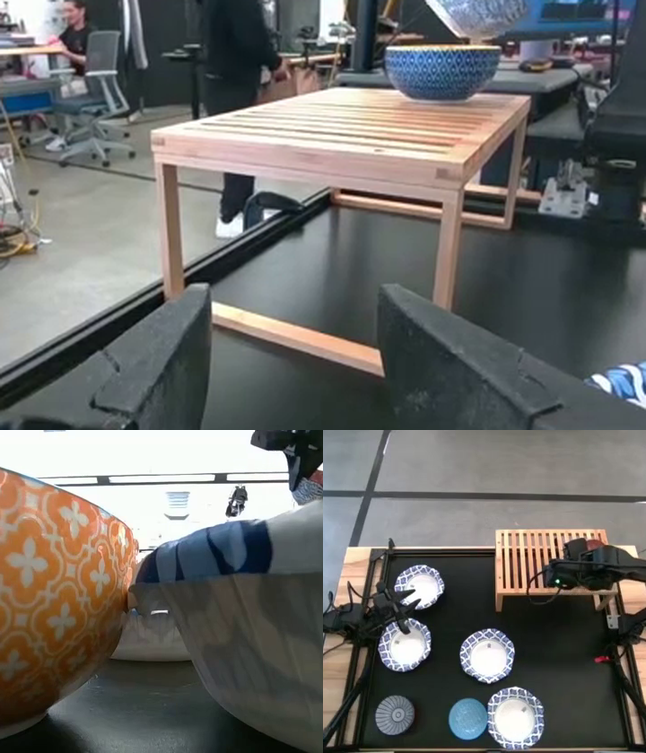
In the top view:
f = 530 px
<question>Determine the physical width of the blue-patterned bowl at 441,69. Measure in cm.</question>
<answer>5.8 cm</answer>
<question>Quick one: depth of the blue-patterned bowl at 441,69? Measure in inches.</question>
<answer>21.1 in</answer>
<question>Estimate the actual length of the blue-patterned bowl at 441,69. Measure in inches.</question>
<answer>4.3 in</answer>
